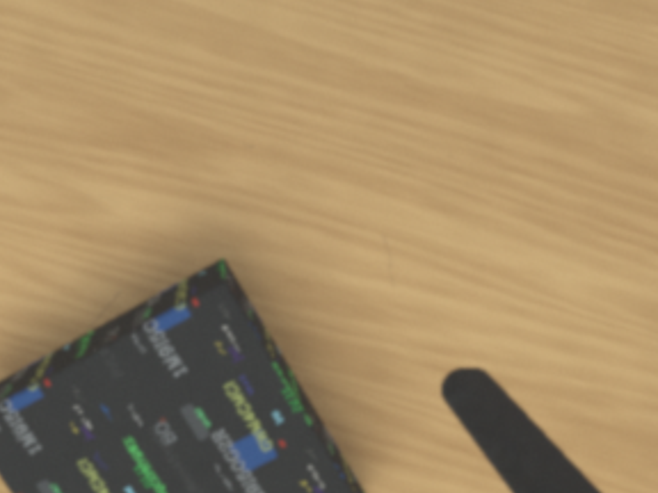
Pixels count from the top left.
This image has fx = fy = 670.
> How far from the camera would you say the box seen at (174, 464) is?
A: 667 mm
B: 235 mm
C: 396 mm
B: 235 mm
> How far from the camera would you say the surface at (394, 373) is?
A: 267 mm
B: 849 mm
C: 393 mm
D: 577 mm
A: 267 mm
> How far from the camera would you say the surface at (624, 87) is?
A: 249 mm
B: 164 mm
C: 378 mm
A: 249 mm
